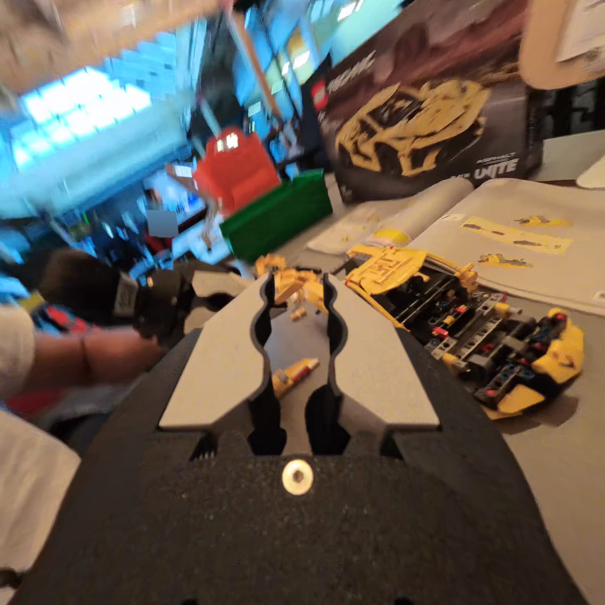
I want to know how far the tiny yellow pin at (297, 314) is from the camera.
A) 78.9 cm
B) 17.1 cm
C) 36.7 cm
C
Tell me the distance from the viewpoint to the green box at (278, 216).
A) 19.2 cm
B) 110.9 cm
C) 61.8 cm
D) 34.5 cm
C
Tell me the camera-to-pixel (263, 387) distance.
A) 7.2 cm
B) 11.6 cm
A
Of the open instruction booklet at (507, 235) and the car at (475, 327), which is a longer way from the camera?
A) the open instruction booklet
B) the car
A
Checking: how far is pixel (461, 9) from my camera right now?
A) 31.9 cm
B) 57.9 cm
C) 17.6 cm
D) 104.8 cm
A
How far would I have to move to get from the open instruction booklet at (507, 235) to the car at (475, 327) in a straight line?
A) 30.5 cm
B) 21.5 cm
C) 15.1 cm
C
